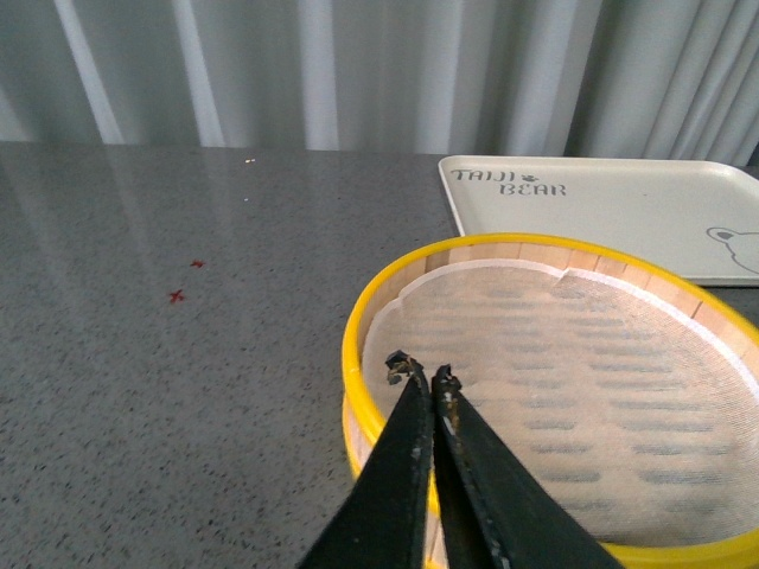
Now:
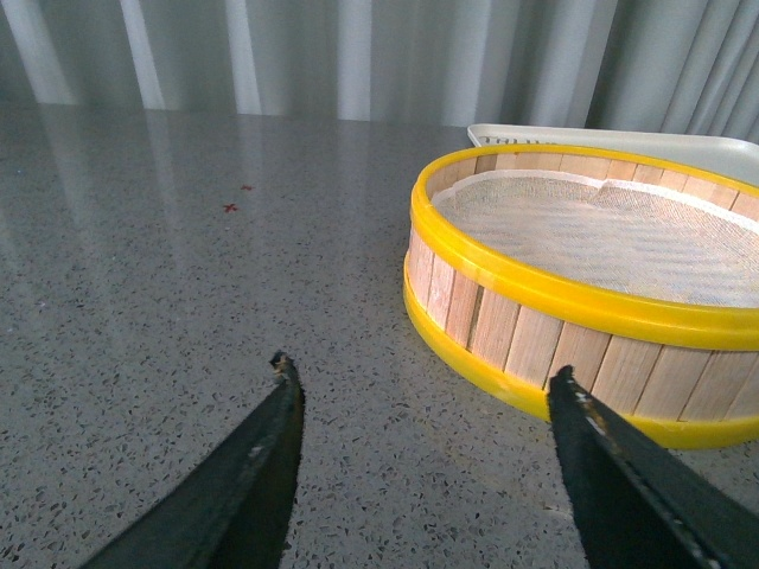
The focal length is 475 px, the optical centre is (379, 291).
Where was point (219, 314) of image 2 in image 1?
[148, 464]
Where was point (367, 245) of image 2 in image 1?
[314, 348]
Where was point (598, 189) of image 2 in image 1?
[559, 278]
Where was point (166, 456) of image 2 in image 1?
out of view
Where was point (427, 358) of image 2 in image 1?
hidden
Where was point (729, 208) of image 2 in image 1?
[692, 315]
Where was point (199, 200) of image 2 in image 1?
[145, 286]
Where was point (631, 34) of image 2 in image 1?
[611, 56]
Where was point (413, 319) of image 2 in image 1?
[350, 465]
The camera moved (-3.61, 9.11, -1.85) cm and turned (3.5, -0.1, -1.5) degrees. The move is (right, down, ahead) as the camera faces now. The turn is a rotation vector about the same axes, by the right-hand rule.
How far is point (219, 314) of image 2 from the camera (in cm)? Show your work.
Same point in image 1: (148, 464)
Lens distortion: small
Corrected for the turn = (148, 464) rotated by (-3.5, 0.1, 1.5) degrees = (138, 491)
Disparity in y = 491 - 314 = 177 px
Pixels from centre = 491 - 291 = 200 px
Depth = (focal length · move down - pixels from centre · move ahead) / disparity = (475 · 9.11 - 200 · (-1.85)) / 177 = (4327.25 - (-370)) / 177 = 4697.25 / 177 = 26.5 cm
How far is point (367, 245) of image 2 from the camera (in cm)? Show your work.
Same point in image 1: (314, 348)
Lens distortion: small
Corrected for the turn = (314, 348) rotated by (-3.5, 0.1, 1.5) degrees = (312, 376)
Disparity in y = 376 - 245 = 131 px
Pixels from centre = 376 - 291 = 85 px
Depth = (focal length · move down - pixels from centre · move ahead) / disparity = (475 · 9.11 - 85 · (-1.85)) / 131 = (4327.25 - (-157.25)) / 131 = 4484.5 / 131 = 34.2 cm
